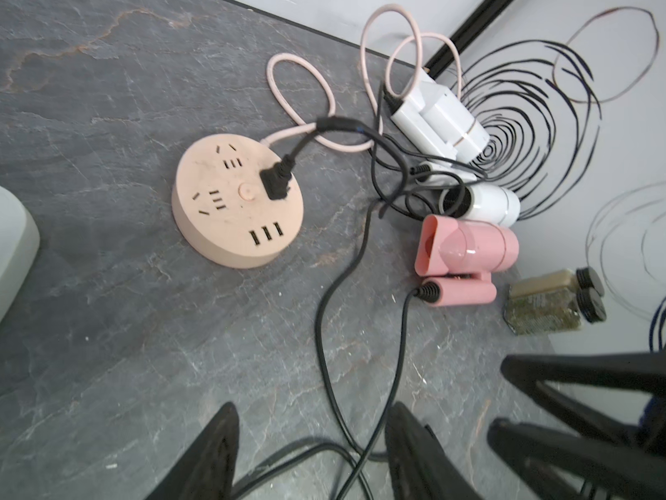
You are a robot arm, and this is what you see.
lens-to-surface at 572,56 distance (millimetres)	495
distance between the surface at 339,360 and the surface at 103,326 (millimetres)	188
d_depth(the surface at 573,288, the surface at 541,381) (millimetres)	253
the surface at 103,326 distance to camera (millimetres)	172
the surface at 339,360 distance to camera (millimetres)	264
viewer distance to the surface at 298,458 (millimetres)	210
